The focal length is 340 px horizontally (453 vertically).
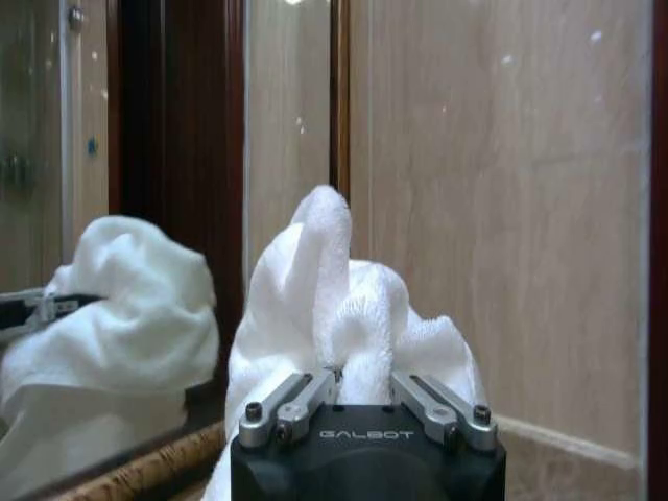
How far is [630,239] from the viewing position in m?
0.426

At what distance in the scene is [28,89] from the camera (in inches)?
24.25

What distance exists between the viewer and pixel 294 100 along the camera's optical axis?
732 millimetres

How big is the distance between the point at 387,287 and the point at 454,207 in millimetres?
399

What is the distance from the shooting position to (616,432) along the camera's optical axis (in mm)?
429

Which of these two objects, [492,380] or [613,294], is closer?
[613,294]

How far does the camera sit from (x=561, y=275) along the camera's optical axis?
46.8 cm

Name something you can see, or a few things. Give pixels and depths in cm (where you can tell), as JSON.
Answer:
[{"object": "mirror", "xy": [158, 157]}, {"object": "towel", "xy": [334, 302], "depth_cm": 19.2}]

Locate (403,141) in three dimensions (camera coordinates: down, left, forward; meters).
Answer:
(-0.148, -0.114, 0.606)

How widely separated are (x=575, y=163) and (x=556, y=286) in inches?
5.06

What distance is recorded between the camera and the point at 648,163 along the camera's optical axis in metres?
0.410

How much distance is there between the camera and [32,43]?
644 millimetres

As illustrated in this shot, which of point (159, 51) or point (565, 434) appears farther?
point (159, 51)

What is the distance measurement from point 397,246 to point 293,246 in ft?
1.378

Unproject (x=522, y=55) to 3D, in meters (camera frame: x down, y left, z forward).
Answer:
(-0.219, -0.273, 0.504)

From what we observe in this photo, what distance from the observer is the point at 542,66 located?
48.9cm

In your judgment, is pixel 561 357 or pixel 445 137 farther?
pixel 445 137

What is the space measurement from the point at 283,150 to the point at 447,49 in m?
0.364
